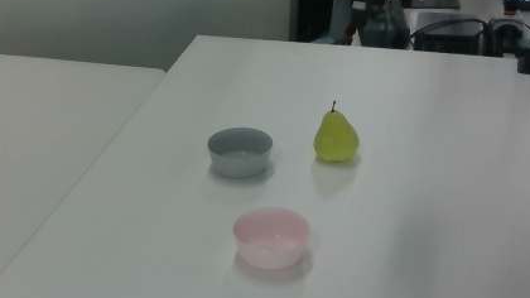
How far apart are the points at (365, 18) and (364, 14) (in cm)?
0.6
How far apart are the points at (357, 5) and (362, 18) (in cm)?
2.0
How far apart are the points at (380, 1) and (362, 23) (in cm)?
9.3
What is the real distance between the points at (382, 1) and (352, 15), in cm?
10.1
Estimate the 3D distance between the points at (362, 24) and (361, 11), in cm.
2.1
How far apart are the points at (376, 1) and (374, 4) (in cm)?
0.5
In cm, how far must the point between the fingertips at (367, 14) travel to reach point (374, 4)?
4.4
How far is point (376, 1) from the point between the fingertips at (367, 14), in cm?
4.4
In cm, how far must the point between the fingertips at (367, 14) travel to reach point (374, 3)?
4.4
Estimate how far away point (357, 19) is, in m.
1.06
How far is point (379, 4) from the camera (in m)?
1.13
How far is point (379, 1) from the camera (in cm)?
113.1
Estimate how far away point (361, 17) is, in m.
1.05
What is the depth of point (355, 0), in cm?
104.5
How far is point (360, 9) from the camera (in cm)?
104.9
